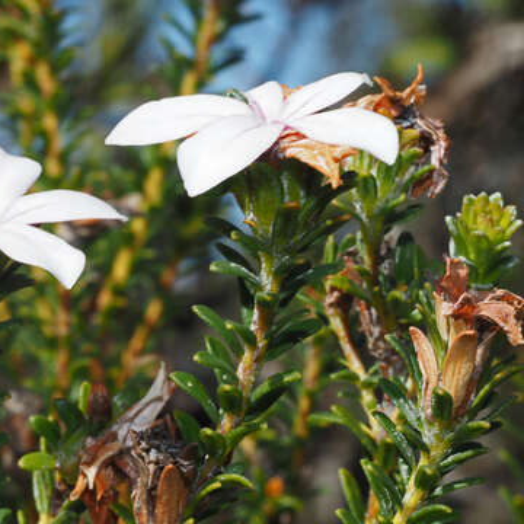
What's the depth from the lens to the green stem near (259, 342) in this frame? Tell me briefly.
11.7 cm, roughly.
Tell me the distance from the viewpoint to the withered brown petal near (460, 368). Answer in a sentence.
The camera is 11.2 cm from the withered brown petal near (460, 368).
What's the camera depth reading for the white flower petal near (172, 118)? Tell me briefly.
Roughly 11.2 cm from the viewpoint.
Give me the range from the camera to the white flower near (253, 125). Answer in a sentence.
I'd estimate 10.9 cm.
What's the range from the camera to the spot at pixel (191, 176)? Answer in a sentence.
Its depth is about 10.5 cm.
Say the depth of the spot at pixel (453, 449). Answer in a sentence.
It's about 11.4 cm away.
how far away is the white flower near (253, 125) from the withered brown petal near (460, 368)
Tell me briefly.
Roughly 3.3 cm in a straight line.
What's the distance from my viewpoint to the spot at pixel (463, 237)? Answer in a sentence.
The camera is 11.9 cm from the spot at pixel (463, 237).
